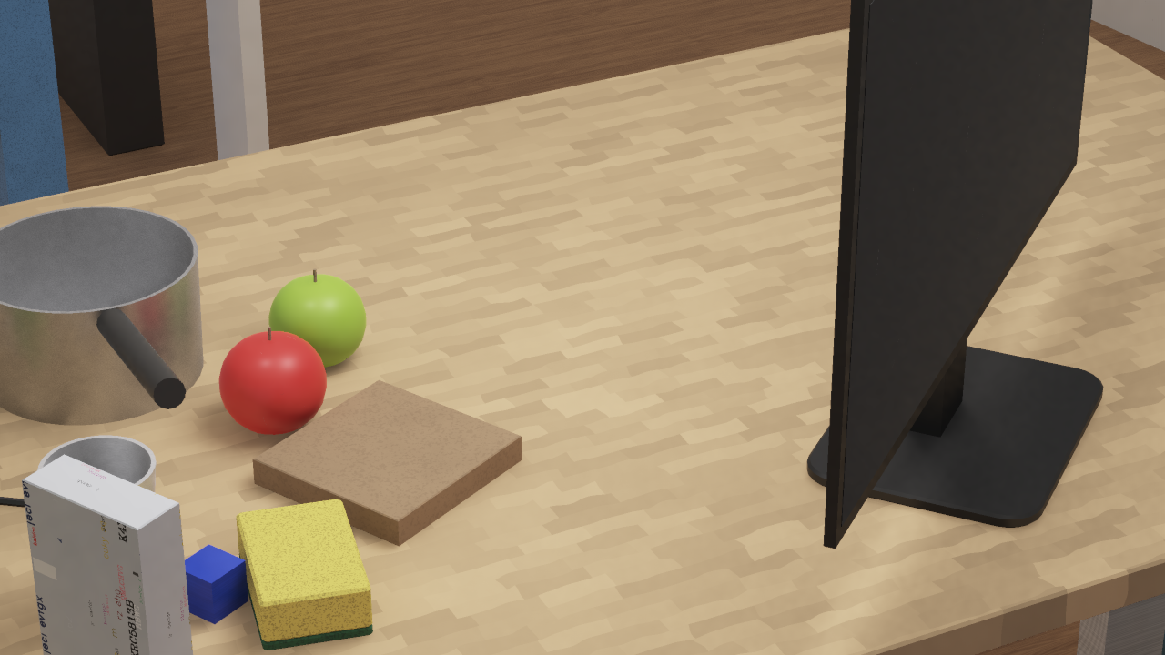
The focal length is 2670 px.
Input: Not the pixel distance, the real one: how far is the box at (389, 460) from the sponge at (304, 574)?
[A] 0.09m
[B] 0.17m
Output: [B] 0.17m
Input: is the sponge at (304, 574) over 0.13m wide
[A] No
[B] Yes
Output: [A] No
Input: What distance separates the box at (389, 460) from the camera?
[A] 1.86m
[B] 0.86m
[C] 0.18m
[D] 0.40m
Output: [A] 1.86m
